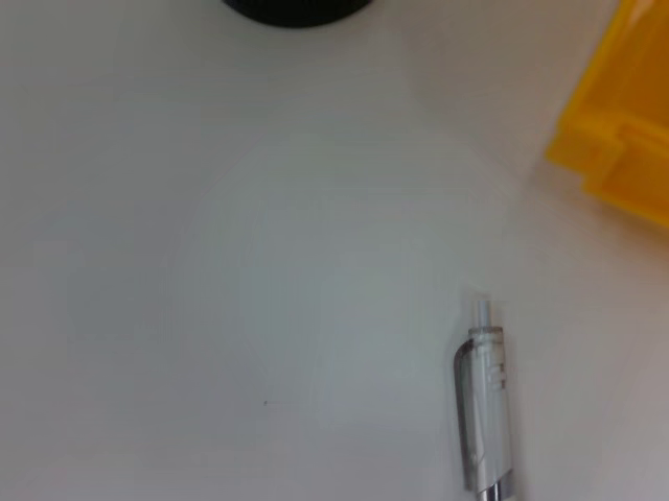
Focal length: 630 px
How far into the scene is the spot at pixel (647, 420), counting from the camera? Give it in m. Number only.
0.198

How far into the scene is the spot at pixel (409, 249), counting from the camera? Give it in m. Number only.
0.214

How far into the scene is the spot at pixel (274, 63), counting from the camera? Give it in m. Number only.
0.234

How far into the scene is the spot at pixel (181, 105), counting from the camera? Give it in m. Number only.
0.231

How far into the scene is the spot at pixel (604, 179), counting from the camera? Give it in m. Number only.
0.174

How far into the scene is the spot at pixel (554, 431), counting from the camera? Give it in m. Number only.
0.197

